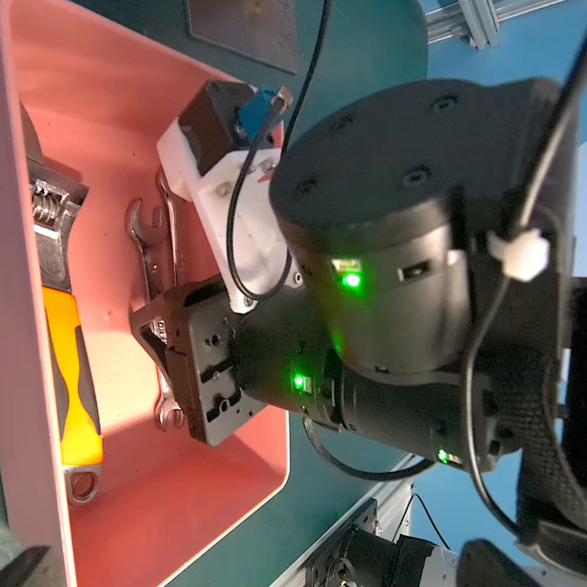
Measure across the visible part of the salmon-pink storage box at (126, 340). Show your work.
Physical size ~ 23.5 cm
Opposite edges: (74, 4), (165, 583)
Apparent size = sqrt((165 - 74)**2 + (583 - 4)**2) = 586 px
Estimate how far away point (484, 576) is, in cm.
7.7
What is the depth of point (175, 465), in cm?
28.4
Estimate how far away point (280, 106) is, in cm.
17.3
